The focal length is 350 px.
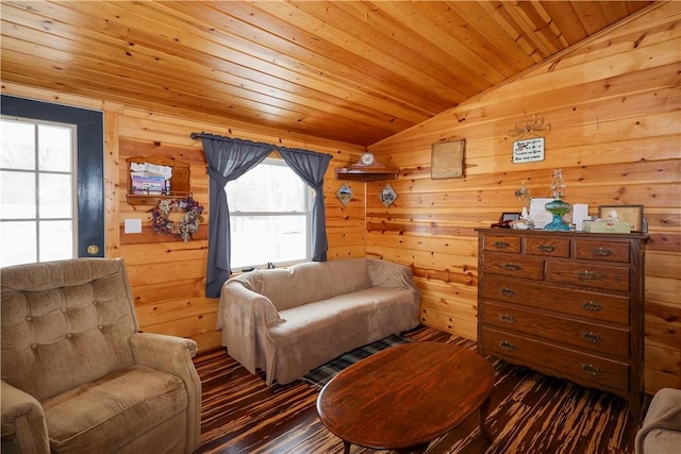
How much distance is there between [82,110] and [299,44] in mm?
1656

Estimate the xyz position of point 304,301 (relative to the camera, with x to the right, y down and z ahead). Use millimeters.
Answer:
(-355, 742, 3463)

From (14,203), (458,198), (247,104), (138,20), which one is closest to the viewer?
(138,20)

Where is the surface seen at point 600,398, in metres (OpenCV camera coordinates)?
(1.85, 1.22, 2.47)

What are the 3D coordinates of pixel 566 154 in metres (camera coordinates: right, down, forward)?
(1.91, -0.61, 2.94)

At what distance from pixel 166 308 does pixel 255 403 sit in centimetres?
119

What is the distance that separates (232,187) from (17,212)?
1.59 m

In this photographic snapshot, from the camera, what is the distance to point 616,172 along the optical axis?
269cm

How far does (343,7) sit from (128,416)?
7.85 ft

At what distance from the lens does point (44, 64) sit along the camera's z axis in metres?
2.13

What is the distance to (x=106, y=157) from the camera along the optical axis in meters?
2.64

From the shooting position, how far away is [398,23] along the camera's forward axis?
7.36 ft

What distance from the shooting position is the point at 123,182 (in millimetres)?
2746

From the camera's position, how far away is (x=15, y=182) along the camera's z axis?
2314 mm

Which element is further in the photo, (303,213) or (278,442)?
(303,213)

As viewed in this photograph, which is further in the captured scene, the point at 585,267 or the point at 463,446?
the point at 585,267

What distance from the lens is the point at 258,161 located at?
134 inches

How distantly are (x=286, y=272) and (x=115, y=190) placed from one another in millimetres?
1599

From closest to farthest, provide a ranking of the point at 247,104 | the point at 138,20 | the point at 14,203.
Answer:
the point at 138,20 → the point at 14,203 → the point at 247,104

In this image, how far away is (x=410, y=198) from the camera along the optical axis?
4.12 metres

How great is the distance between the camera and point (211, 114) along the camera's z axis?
311cm

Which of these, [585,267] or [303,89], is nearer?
[585,267]

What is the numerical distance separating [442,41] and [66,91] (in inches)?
105
